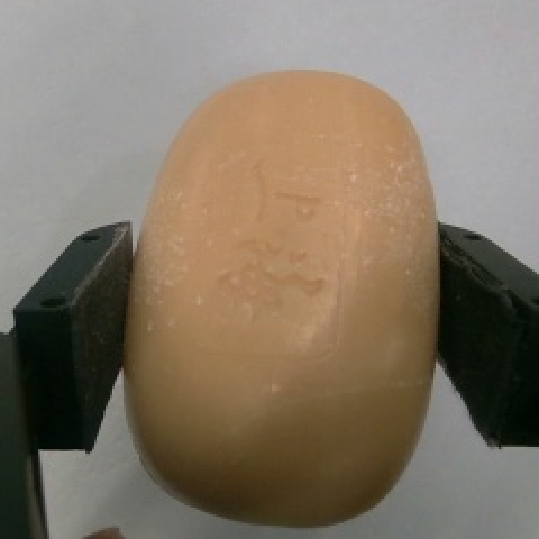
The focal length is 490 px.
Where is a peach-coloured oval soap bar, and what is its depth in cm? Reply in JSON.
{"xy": [286, 297], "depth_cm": 7.5}
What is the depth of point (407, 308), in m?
0.079
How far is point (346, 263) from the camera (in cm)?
7.6
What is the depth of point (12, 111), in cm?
16.0
